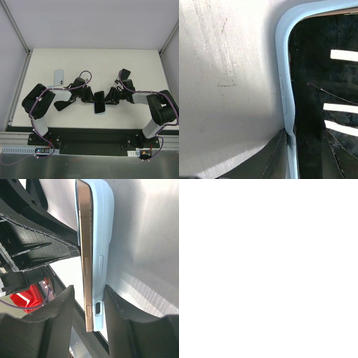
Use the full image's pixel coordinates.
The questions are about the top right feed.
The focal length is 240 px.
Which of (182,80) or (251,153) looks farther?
(251,153)

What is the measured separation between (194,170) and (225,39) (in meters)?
0.064

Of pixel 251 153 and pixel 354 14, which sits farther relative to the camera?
pixel 251 153

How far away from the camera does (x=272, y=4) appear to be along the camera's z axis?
0.358 ft

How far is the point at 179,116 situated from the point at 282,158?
0.156 feet

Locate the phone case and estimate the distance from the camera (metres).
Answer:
[283, 43], 0.112 metres

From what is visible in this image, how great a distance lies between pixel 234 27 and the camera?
0.338 ft

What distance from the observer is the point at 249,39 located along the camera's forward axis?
109 mm

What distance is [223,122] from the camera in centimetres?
11.9

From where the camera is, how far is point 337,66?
0.399ft

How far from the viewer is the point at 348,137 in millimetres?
150

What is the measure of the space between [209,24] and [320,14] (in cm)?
4.7

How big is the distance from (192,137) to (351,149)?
0.102 meters

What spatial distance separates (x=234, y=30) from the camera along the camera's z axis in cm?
10.4

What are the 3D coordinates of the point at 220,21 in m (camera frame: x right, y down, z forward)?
(-0.018, -0.026, 0.099)

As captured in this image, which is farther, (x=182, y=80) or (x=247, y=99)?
(x=247, y=99)

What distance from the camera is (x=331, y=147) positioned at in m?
0.106

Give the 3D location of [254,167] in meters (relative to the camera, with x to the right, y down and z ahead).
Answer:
(-0.005, 0.029, 0.088)
